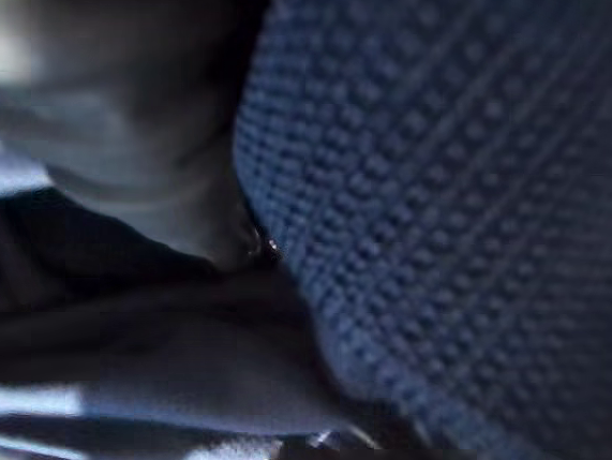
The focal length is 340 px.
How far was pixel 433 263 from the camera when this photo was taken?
5.4cm

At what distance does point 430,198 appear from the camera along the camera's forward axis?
0.171ft

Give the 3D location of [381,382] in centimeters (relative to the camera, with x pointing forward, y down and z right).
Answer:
(6.1, 2.8, 1.4)

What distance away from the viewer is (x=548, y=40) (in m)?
0.047

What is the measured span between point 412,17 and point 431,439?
2.65 inches

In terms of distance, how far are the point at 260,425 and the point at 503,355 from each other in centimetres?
5.1

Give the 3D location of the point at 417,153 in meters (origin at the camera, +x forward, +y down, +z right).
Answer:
(0.051, -0.011, 0.016)

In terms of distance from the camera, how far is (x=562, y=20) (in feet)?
0.153

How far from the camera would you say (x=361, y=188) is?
5.4 cm

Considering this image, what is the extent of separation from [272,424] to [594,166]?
76mm

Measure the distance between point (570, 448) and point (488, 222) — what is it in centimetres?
3.8

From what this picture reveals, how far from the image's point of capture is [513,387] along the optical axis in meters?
0.056

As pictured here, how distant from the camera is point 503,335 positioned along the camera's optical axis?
0.056 m

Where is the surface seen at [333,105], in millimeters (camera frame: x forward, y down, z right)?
(53, -19, 4)

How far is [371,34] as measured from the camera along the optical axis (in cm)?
4.8

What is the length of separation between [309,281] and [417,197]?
0.081ft

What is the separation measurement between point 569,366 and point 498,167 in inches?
1.36

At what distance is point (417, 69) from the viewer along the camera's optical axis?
48 mm
